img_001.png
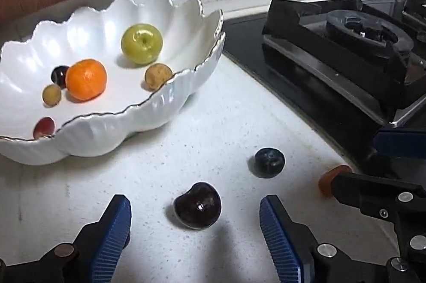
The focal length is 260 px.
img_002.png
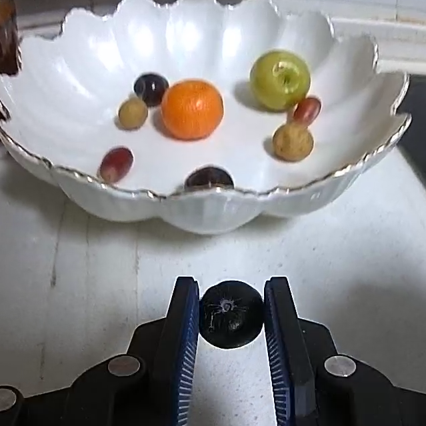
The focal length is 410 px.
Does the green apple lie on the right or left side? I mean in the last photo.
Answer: right
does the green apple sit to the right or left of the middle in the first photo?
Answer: left
